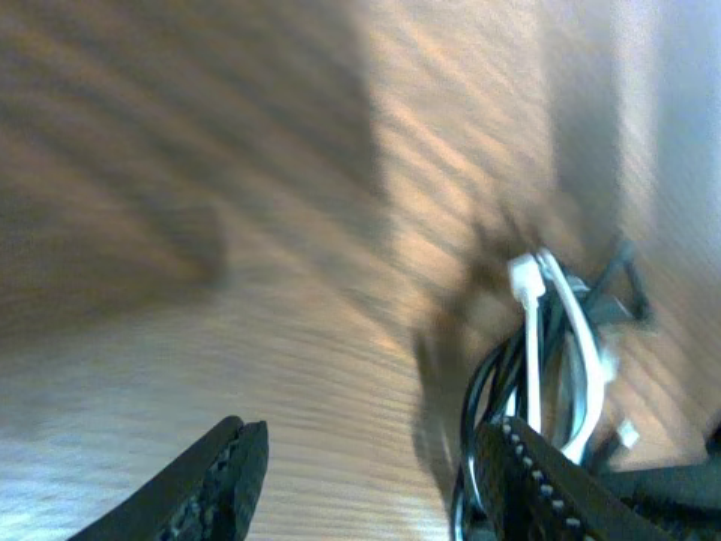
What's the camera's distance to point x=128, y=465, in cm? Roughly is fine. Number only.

12

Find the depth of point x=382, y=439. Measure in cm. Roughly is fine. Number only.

17

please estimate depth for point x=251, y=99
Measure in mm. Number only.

120

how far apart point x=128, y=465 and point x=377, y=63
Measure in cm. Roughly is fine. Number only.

12

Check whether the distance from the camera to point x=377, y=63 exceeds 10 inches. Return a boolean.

False

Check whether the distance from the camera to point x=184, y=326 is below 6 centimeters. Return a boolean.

False

